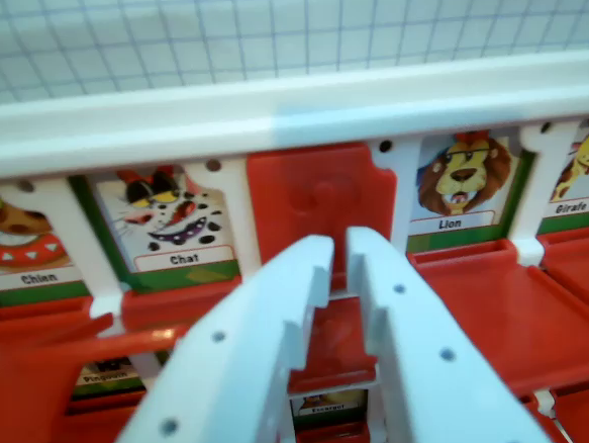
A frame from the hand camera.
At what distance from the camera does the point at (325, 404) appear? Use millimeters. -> 124 mm
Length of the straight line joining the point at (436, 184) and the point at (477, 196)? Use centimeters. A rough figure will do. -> 1 cm
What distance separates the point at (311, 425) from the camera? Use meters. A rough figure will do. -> 0.13 m
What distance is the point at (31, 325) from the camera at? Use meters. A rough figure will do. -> 0.07 m
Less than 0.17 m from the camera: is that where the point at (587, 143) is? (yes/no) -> yes
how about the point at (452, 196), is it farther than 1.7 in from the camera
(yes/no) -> yes
